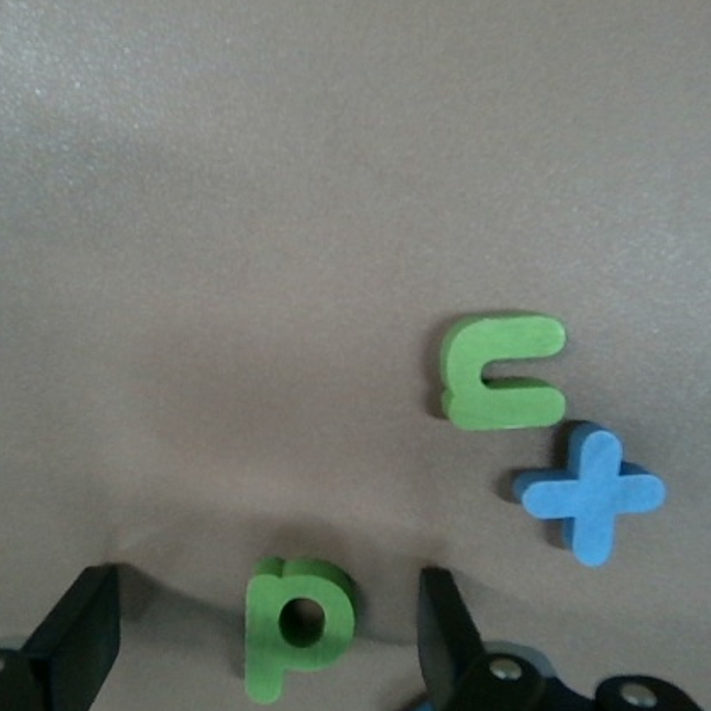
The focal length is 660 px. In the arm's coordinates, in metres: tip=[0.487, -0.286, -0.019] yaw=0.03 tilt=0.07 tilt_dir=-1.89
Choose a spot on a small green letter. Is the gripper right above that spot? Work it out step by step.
Small green letter: pixel (300, 635)
Spot straight below the gripper: (266, 618)
Offset right in the picture ~ 0.009 m
Offset up in the picture ~ 0.004 m
Picture right, in the arm's axes = (cos(yaw), sin(yaw)) = (cos(0.03), sin(0.03)) = (1.000, 0.030)
Picture up, in the arm's axes = (-sin(yaw), cos(yaw)) = (-0.030, 1.000)
Move = offset right * picture right + offset up * picture up = 0.009 * (1.000, 0.030) + 0.004 * (-0.030, 1.000) = (0.009, 0.004) m
New position = tip + move = (0.487, -0.286) + (0.009, 0.004) = (0.496, -0.282) m
Length of the move = sqrt(0.009**2 + 0.004**2) = 0.010 m
Lined up (within 0.02 m)? 0.010 < 0.02, so yes
